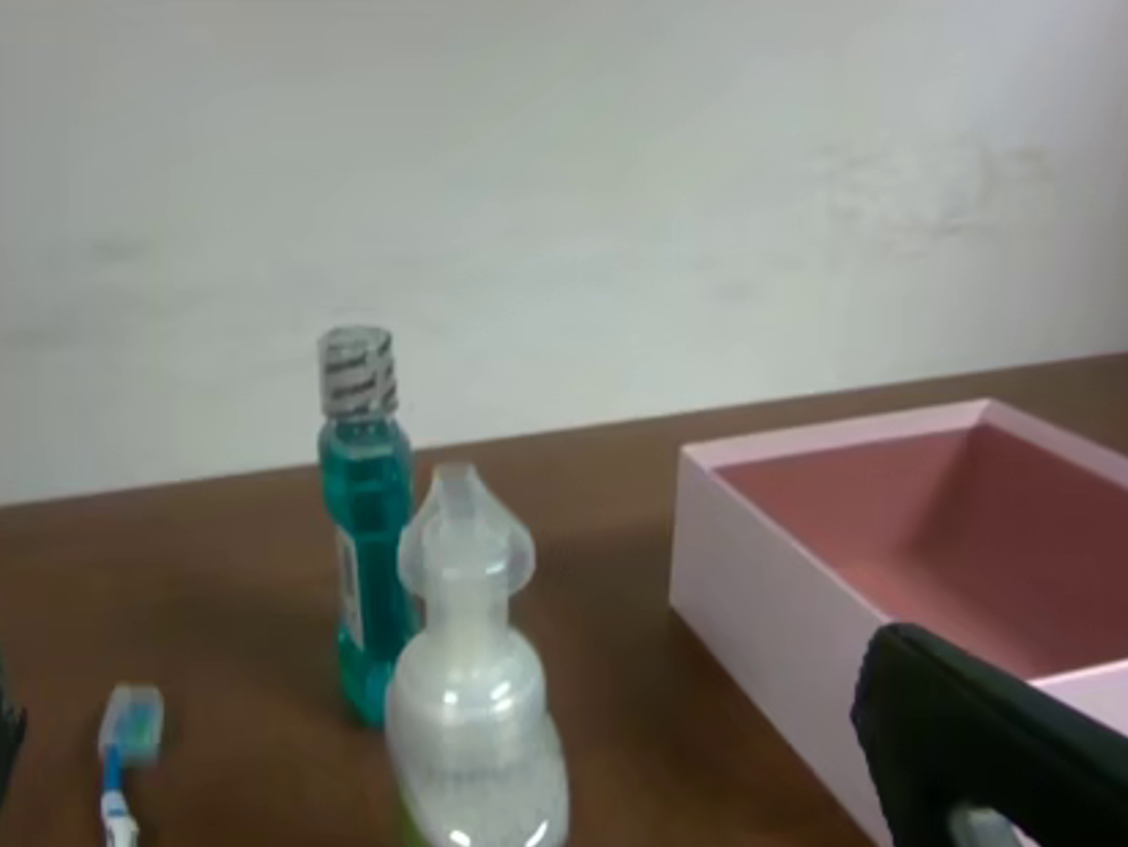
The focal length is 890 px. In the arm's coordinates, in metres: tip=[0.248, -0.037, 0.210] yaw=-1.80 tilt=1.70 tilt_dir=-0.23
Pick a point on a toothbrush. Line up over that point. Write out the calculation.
Toothbrush: at (129, 733)
Spot straight below the gripper: below the image
Offset right in the image ≈ -0.142 m
Offset up in the image ≈ 0.231 m
Image right, in the arm's axes = (cos(yaw), sin(yaw)) = (cos(-1.80), sin(-1.80)) = (-0.227, -0.974)
Image up, in the arm's axes = (-sin(yaw), cos(yaw)) = (0.974, -0.227)
Move = offset right * image right + offset up * image up = -0.142 * (-0.227, -0.974) + 0.231 * (0.974, -0.227) = (0.257, 0.086) m
Goal = tip + move = (0.248, -0.037) + (0.257, 0.086) = (0.505, 0.049) m
Length of the move = sqrt(0.257^2 + 0.086^2) = 0.271 m
Lined up before moving (within 0.02 m)? 0.271 >= 0.02, so no
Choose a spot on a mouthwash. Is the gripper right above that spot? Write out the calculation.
Mouthwash: at (367, 446)
Spot straight below the gripper: below the image
Offset right in the image ≈ -0.034 m
Offset up in the image ≈ 0.255 m
Image right, in the arm's axes = (cos(yaw), sin(yaw)) = (cos(-1.80), sin(-1.80)) = (-0.227, -0.974)
Image up, in the arm's axes = (-sin(yaw), cos(yaw)) = (0.974, -0.227)
Move = offset right * image right + offset up * image up = -0.034 * (-0.227, -0.974) + 0.255 * (0.974, -0.227) = (0.256, -0.025) m
Goal = tip + move = (0.248, -0.037) + (0.256, -0.025) = (0.504, -0.062) m
Length of the move = sqrt(0.256^2 + (-0.025)^2) = 0.257 m
Lined up (within 0.02 m)? 0.257 >= 0.02, so no
